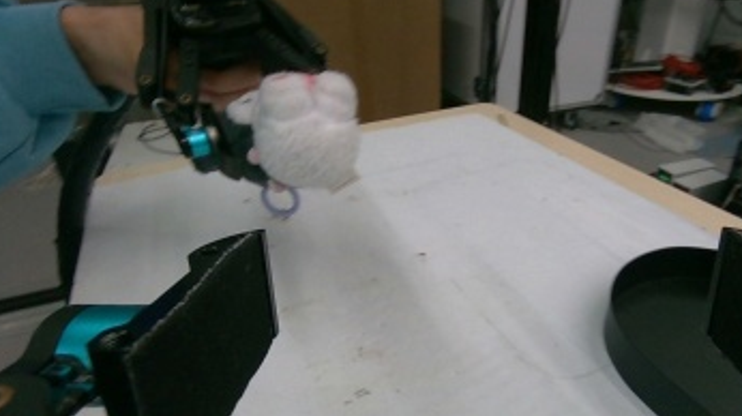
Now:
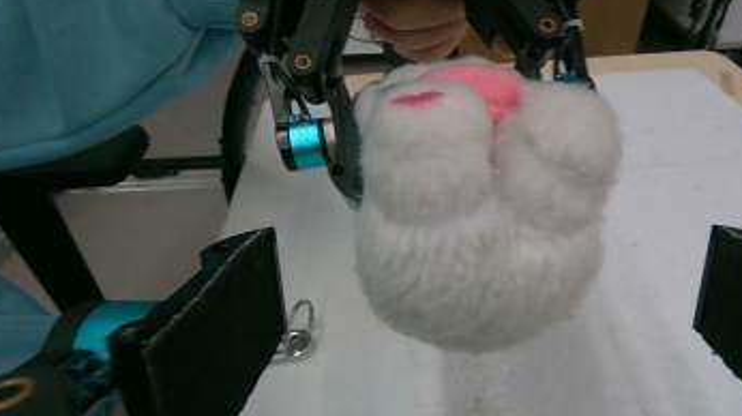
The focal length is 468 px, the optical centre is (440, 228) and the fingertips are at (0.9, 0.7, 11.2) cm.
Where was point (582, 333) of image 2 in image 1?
[432, 286]
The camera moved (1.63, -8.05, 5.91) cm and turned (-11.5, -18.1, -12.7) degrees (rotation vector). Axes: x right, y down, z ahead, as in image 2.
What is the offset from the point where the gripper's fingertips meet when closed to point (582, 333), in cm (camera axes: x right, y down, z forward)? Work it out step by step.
Match in image 1: (432, 286)
Lens distortion: small
With the camera's turn undone = (432, 286) rotated by (11.5, 18.1, 12.7) degrees = (580, 206)
Disparity in y = 206 - 333 = -127 px
Pixels from centre = 206 - 228 = -22 px
Depth = (focal length · move down - pixels from centre · move ahead) / disparity = (468 · (-8.05) - (-22) · 5.91) / (-127) = (-3767.4 - (-130.02)) / (-127) = -3637.38 / (-127) = 28.6 cm
Right of the camera = (x - centre x) · depth / focal length = (582 - 440) · 28.6 / 468 = 8.7 cm
Down from the camera = (y - centre y) · depth / focal length = (333 - 228) · 28.6 / 468 = 6.4 cm
From the fingertips = (right, down, depth) - fingertips = (8.7, 6.4, 28.6) - (0.9, 0.7, 11.2) = (7.8, 5.7, 17.4) cm
If I closed now, would that point be between the fingertips? no
